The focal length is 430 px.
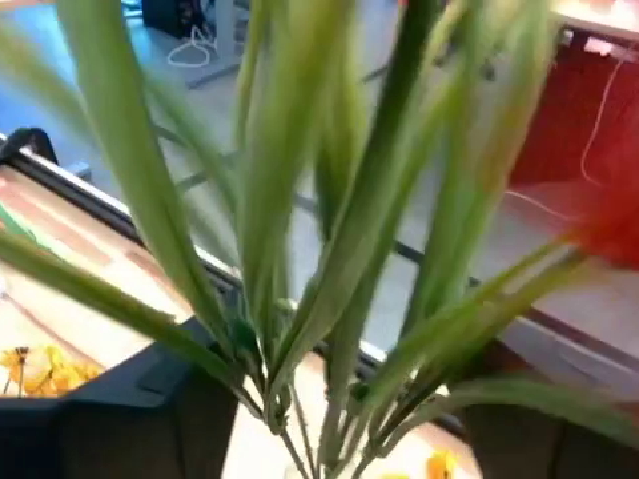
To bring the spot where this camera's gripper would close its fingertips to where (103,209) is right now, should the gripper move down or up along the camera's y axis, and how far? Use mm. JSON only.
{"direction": "up", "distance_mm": 56}

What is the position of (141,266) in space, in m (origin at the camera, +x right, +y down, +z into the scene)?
(-0.207, 0.031, 0.498)

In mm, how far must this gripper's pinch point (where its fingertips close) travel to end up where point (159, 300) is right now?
404

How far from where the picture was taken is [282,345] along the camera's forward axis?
0.090m

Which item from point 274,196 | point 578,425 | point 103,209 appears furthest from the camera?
point 103,209

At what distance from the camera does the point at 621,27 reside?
1462mm

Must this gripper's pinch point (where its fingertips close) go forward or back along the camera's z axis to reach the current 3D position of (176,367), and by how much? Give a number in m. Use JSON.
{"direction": "back", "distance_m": 0.041}

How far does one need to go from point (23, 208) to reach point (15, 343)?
21.8 cm

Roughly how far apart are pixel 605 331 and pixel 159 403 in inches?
73.04

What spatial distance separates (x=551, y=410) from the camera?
64 millimetres

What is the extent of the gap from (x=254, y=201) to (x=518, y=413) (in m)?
0.059

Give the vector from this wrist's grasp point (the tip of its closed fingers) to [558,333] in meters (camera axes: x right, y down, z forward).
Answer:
(0.836, 0.314, 1.428)

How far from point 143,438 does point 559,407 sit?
0.056 metres

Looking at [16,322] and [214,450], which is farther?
[16,322]

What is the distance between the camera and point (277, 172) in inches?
3.09

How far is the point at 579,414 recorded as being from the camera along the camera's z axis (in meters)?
0.059

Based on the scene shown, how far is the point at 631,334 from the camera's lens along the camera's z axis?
155.8 centimetres

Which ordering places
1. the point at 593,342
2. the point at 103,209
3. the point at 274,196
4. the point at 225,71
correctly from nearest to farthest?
the point at 274,196 < the point at 103,209 < the point at 593,342 < the point at 225,71

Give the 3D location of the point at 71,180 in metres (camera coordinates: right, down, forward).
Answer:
(-0.340, -0.081, 0.580)

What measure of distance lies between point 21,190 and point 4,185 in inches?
1.10

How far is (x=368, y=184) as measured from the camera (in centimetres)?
7.3

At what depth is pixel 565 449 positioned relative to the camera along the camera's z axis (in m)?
0.062

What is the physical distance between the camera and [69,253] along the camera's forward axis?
502 mm

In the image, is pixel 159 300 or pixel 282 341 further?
pixel 159 300

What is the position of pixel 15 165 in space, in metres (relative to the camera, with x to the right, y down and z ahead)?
(-0.437, -0.106, 0.605)

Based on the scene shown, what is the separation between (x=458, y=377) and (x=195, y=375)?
0.173 feet

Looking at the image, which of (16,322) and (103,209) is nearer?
(16,322)
